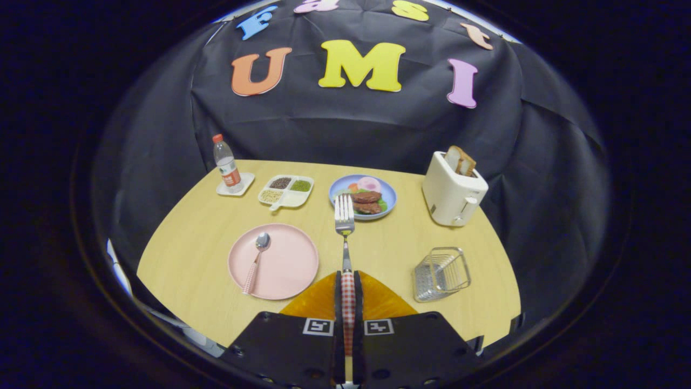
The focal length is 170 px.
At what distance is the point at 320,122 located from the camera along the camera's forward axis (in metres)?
0.694

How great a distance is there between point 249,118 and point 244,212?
1.857 feet

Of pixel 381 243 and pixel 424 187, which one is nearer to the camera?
pixel 381 243

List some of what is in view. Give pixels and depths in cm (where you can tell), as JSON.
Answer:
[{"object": "divided tray", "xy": [286, 190], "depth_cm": 52.8}, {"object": "water bottle", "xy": [227, 170]}, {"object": "counter", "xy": [189, 259]}, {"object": "pink plate", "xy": [286, 269], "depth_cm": 32.2}, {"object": "fork", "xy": [344, 233]}]

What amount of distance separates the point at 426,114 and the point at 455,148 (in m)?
0.302

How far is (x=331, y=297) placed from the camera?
8.7cm

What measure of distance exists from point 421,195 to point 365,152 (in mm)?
354

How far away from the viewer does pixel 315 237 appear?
0.408 metres

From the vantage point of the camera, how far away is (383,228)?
0.448 m

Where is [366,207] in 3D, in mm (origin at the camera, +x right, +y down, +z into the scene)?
(43, 28, 462)

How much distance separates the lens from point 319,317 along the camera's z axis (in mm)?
66

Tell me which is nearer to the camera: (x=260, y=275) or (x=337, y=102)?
(x=260, y=275)

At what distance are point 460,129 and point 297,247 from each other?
34.07 inches

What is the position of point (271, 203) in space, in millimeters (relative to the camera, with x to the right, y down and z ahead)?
(-233, 17, 474)

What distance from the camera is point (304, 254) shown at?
359 millimetres

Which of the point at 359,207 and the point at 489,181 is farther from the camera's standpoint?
the point at 489,181

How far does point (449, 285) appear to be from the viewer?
29.6 cm

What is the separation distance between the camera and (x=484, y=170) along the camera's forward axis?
0.737 meters
